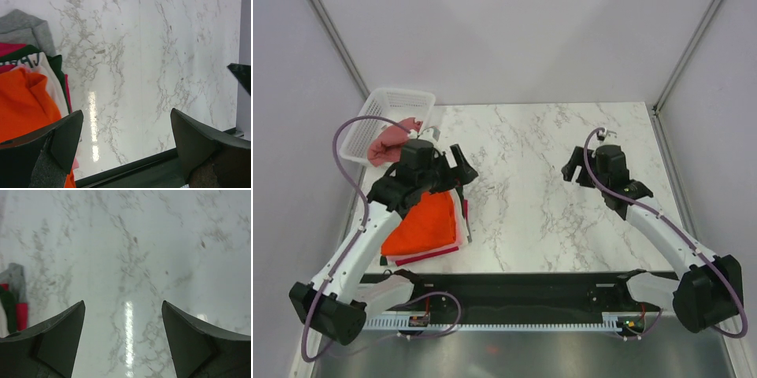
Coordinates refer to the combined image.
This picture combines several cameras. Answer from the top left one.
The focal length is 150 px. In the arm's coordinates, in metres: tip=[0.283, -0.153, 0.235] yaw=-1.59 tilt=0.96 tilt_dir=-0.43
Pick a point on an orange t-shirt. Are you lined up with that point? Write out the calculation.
Orange t-shirt: pixel (23, 101)
Where the gripper would land if lowered straight down: (78, 100)
Offset right in the image ≈ -0.092 m
Offset up in the image ≈ 0.009 m
Image right, in the arm's axes = (cos(yaw), sin(yaw)) = (cos(-1.59), sin(-1.59)) = (-0.019, -1.000)
Image up, in the arm's axes = (-sin(yaw), cos(yaw)) = (1.000, -0.019)
Move = offset right · image right + offset up · image up = -0.092 · (-0.019, -1.000) + 0.009 · (1.000, -0.019) = (0.011, 0.092) m
New position = tip + move = (0.283, -0.153) + (0.011, 0.092) = (0.294, -0.061) m
Distance to move = √(0.011² + 0.092²) = 0.093 m
Lined up (within 0.02 m)? 0.093 ≥ 0.02, so no
